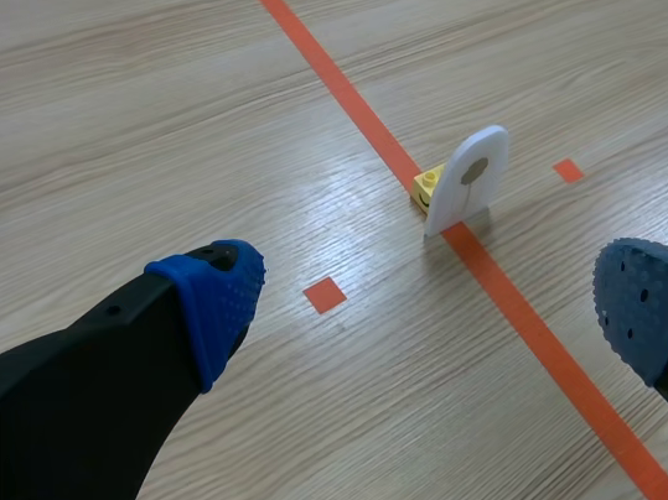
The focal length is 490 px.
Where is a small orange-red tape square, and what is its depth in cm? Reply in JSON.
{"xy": [325, 293], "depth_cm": 30.6}
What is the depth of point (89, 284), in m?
0.293
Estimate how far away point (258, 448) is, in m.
0.256
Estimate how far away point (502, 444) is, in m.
0.270
